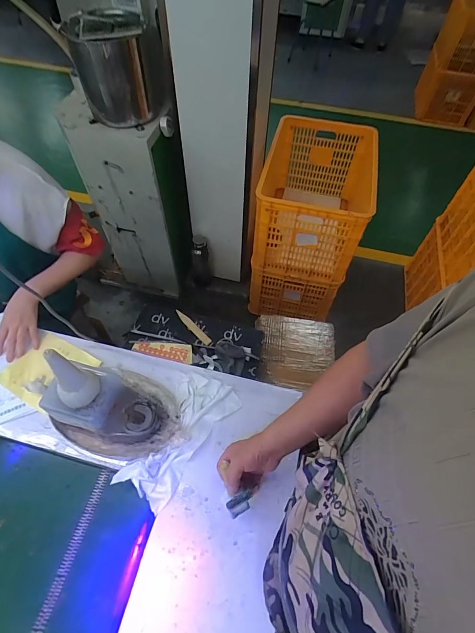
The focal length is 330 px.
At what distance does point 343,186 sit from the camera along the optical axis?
1798 mm

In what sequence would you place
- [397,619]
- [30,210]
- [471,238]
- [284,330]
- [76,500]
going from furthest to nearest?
[471,238] → [284,330] → [30,210] → [76,500] → [397,619]

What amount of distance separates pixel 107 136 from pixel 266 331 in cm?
88.9

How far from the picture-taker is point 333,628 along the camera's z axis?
0.267 meters

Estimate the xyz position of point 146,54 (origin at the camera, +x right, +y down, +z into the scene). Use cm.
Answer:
(-30.1, -86.6, 110.0)

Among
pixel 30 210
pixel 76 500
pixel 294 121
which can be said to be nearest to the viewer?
pixel 76 500

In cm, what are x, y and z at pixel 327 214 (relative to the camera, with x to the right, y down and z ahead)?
(32.8, -37.1, 121.3)

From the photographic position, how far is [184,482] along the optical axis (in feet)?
2.162

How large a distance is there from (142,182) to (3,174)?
2.148 ft

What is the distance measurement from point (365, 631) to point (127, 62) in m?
1.418

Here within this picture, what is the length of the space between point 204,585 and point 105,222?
1.455m

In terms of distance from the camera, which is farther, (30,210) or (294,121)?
(294,121)

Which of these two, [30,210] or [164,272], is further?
[164,272]

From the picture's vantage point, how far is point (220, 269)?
1.862 meters

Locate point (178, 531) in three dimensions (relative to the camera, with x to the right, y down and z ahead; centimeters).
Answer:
(-10.9, 39.7, 61.6)

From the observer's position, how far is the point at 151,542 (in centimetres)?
60.6

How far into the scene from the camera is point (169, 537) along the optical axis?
2.000 ft

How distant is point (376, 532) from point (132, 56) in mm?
1361

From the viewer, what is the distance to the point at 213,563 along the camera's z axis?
593 millimetres

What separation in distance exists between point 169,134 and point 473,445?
4.542 ft

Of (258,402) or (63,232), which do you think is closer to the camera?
(258,402)

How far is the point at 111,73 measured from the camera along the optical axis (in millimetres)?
1093

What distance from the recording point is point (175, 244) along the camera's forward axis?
165.9cm
